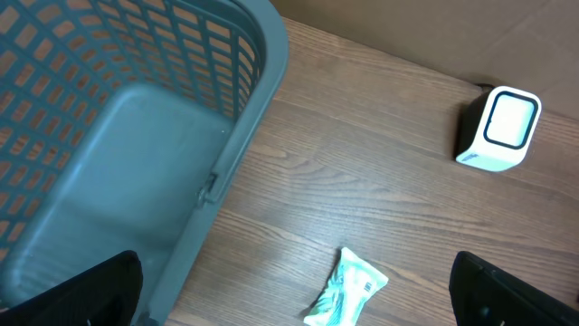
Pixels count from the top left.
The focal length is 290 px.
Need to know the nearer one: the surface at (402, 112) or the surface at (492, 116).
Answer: the surface at (492, 116)
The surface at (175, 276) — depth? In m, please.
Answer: 0.191 m
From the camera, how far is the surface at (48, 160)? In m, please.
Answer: 0.410 m
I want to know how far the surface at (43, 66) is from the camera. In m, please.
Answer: 0.331 m
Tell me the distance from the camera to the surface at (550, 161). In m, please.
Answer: 0.541 m
